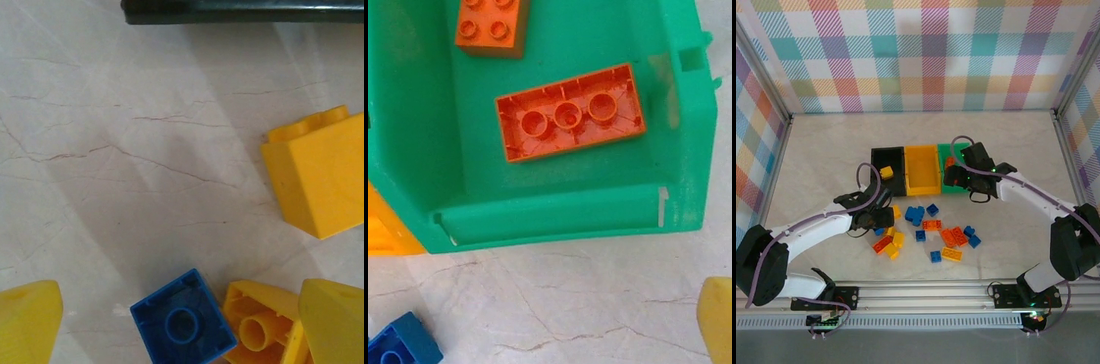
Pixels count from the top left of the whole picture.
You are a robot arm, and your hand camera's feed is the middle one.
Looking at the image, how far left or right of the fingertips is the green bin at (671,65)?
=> Roughly 1.9 inches to the right.
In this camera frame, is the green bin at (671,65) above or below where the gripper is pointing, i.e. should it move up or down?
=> Direction: up.
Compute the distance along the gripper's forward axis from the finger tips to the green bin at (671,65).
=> Approx. 1.9 inches.
